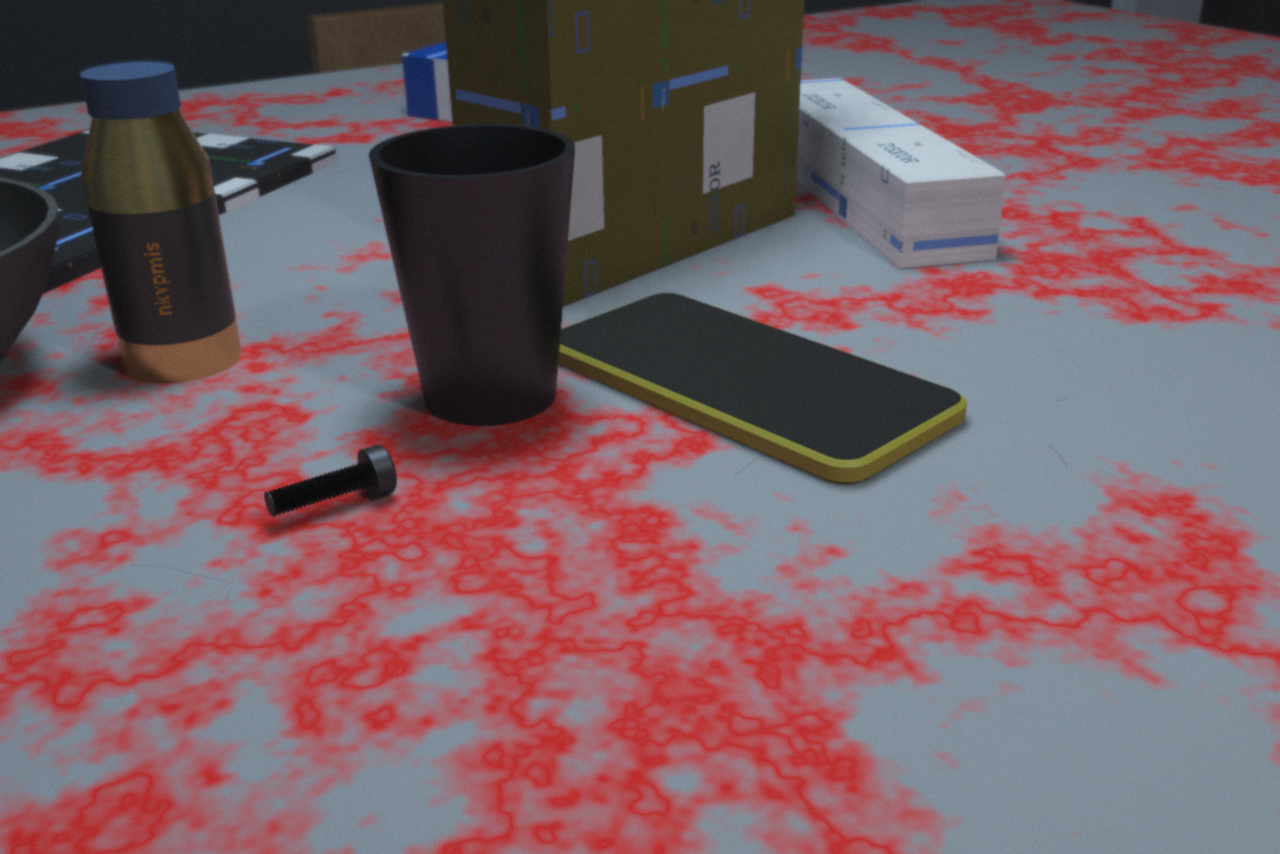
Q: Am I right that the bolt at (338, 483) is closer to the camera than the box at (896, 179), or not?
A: Yes.
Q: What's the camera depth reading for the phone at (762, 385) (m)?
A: 0.431 meters.
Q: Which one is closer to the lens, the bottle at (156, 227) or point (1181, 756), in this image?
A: Point (1181, 756).
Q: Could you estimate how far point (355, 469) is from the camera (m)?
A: 0.377 meters.
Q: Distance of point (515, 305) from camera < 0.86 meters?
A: Yes.
